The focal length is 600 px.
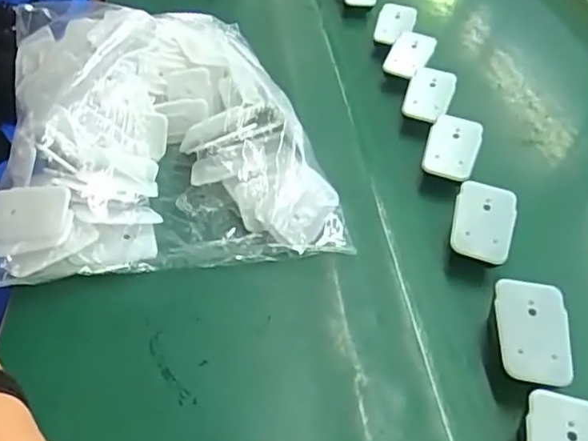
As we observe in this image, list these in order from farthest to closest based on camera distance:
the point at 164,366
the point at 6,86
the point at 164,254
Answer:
the point at 6,86 → the point at 164,254 → the point at 164,366

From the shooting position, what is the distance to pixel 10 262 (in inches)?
16.30

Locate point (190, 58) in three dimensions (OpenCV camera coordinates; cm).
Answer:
(-10.0, -15.6, 55.8)

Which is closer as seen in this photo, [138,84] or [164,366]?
[164,366]

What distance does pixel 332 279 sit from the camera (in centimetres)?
47.3

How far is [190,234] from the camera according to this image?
489 mm

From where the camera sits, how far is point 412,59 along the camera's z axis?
0.67 metres

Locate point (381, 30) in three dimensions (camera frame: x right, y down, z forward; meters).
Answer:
(0.095, -0.213, 0.681)

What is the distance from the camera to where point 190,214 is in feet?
1.66

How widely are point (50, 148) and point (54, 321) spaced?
143 millimetres

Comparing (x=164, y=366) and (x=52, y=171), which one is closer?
(x=164, y=366)

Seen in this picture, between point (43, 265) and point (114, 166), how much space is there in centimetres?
9.9

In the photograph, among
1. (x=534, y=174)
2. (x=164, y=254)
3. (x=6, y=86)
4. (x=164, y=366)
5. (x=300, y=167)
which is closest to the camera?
(x=164, y=366)

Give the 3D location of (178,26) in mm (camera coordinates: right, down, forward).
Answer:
(-118, -198, 590)

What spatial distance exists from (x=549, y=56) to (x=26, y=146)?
779 millimetres

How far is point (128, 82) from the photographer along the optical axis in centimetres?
53.2

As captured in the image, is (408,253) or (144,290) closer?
(144,290)

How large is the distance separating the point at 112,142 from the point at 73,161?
0.130ft

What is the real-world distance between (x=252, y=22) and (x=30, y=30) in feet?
1.49

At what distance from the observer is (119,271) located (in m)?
0.44

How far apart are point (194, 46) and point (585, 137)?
56.6 centimetres

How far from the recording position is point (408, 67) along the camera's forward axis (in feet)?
2.24

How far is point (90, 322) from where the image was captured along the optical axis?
16.16 inches
